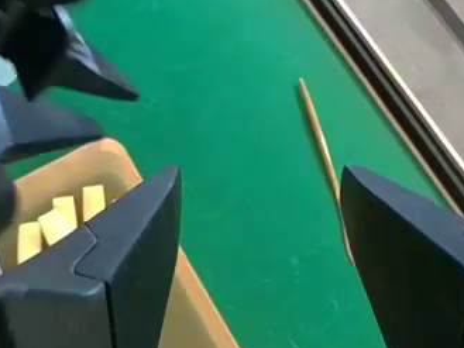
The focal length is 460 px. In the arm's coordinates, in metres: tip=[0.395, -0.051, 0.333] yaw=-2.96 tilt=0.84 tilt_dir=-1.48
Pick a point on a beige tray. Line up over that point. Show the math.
Beige tray: at (198, 345)
Spot straight below the gripper: (207, 301)
Gap right in the image ≈ -0.005 m
Gap up in the image ≈ -0.033 m
Image right, in the arm's axes = (cos(yaw), sin(yaw)) = (cos(-2.96), sin(-2.96)) = (-0.984, -0.181)
Image up, in the arm's axes = (-sin(yaw), cos(yaw)) = (0.181, -0.984)
Move = gap right × image right + gap up × image up = -0.005 × (-0.984, -0.181) + (-0.033) × (0.181, -0.984) = (-0.001, 0.033) m
Target = tip + move = (0.395, -0.051) + (-0.001, 0.033) = (0.394, -0.018) m
Distance to move = √((-0.001)² + 0.033²) = 0.033 m
Lined up already (within 0.02 m)? 0.033 ≥ 0.02, so no
